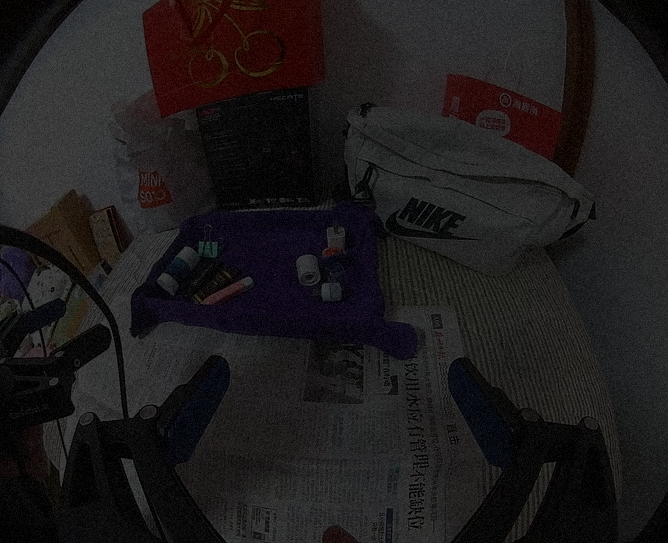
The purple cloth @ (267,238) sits 41.1 centimetres from the camera.
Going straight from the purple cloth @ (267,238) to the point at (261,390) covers 25.3 centimetres.
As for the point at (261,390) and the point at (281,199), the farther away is the point at (281,199).
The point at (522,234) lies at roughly 27.5 centimetres from the camera.
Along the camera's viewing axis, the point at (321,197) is 51.3 centimetres out.
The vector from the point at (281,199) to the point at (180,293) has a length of 26.0 centimetres.
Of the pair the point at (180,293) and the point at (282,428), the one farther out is the point at (180,293).
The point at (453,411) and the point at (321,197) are 45.3 centimetres apart.
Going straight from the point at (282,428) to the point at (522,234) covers 36.9 centimetres.
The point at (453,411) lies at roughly 22.0 centimetres from the camera.
